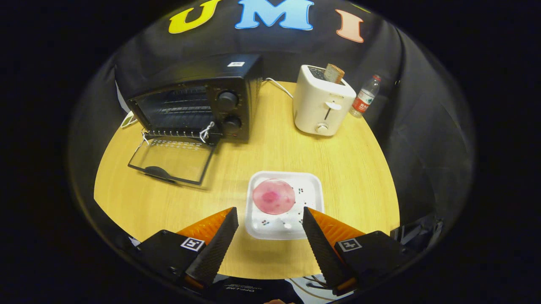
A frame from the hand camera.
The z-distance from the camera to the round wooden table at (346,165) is 32.9 centimetres.
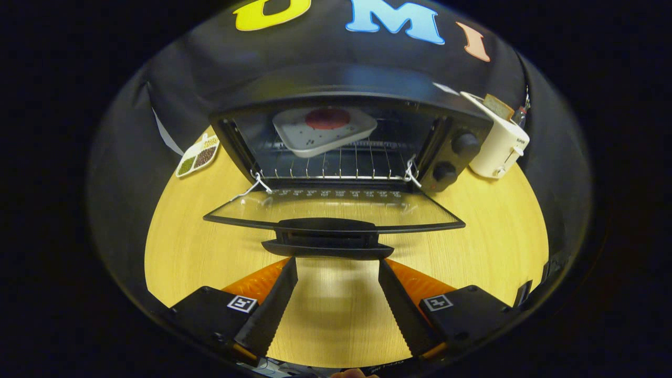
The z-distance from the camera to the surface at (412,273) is 10.6 centimetres.
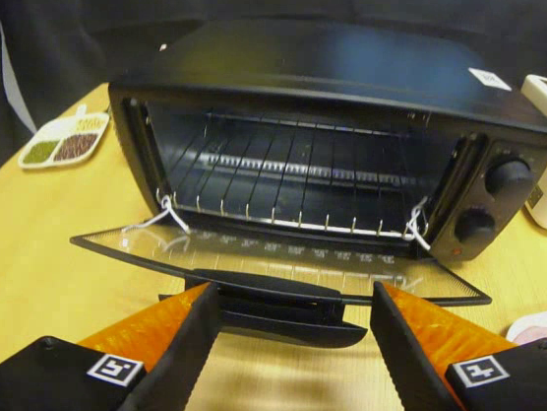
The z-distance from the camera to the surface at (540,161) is 16.9 centimetres.
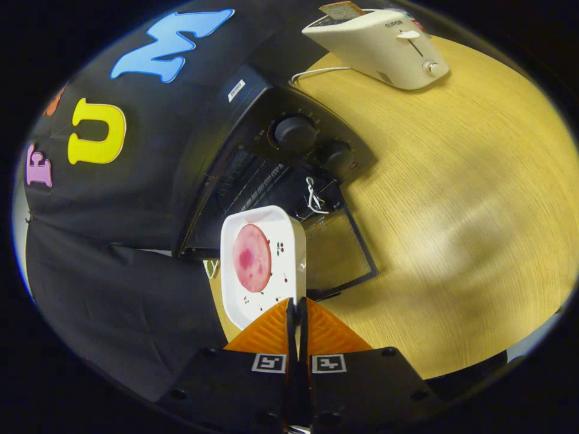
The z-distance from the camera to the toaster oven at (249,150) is 16.5 centimetres.
